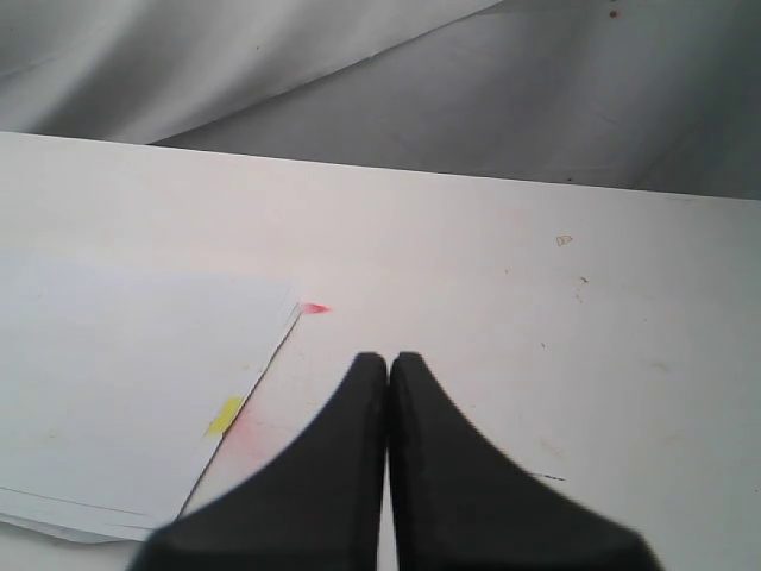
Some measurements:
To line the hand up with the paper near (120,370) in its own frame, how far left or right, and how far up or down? left: 0.171 m / down: 0.131 m
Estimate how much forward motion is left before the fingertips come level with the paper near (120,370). 0.245 m
